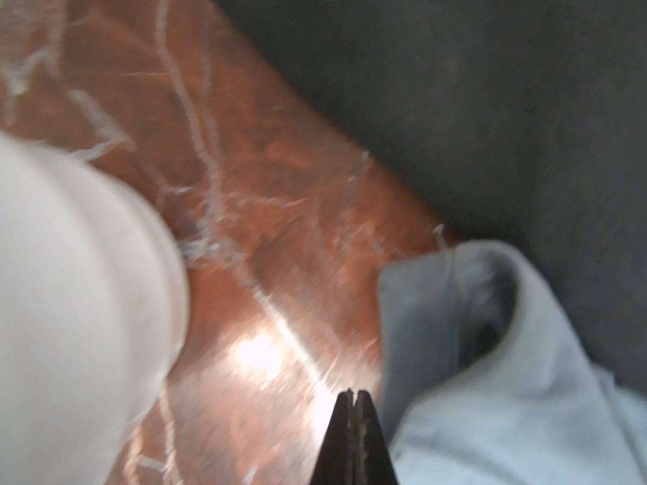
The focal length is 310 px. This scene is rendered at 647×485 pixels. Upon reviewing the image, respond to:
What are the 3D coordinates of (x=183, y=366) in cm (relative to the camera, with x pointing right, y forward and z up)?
(-5.3, 12.8, -4.5)

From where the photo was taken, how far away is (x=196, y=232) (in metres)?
0.119

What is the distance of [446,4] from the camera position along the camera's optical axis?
0.072 meters

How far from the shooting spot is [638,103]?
0.068 m

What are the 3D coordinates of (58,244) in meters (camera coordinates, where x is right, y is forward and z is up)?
(-0.053, 0.068, 0.000)

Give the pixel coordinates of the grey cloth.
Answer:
(512, 414)

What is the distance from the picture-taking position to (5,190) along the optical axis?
0.064m

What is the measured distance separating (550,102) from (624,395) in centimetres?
9.1

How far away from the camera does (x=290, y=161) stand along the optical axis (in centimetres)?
11.0

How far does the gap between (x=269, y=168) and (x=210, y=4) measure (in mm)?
54

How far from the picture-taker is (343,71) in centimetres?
8.3

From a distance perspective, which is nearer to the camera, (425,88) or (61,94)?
(425,88)

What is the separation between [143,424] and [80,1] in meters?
0.149

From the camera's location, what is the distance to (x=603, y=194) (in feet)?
0.242

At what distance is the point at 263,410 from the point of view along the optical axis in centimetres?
12.5

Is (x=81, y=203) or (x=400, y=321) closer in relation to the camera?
(x=81, y=203)

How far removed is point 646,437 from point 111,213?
0.579ft

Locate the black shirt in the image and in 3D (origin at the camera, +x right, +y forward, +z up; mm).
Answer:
(536, 100), at (53, 72, 33)
